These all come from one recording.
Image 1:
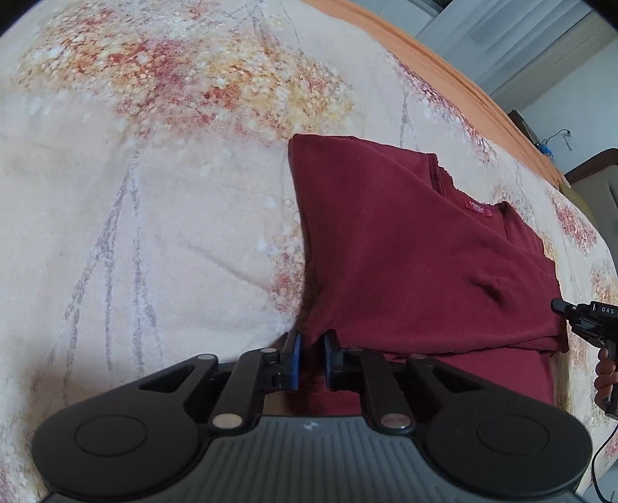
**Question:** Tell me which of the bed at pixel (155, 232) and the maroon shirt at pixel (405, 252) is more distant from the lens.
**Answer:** the maroon shirt

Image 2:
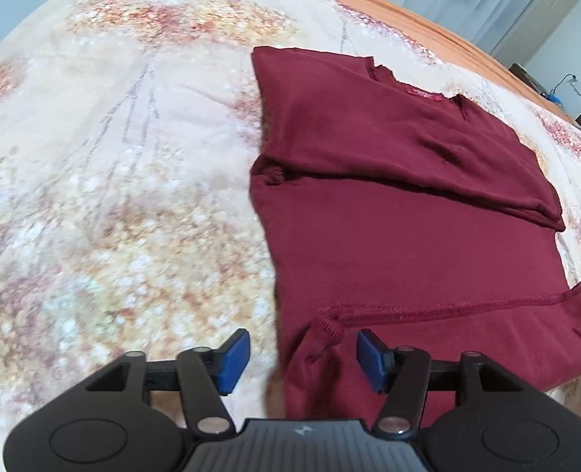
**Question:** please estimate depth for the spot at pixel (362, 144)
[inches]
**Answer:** 10.3 inches

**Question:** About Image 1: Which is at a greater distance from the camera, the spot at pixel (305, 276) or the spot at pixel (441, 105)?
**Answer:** the spot at pixel (441, 105)

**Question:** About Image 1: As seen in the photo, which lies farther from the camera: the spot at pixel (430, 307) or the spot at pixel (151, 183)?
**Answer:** the spot at pixel (430, 307)

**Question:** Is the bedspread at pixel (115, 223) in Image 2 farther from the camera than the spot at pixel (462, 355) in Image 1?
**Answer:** no

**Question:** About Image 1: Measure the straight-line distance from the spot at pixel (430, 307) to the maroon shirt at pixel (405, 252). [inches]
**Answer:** 1.7 inches

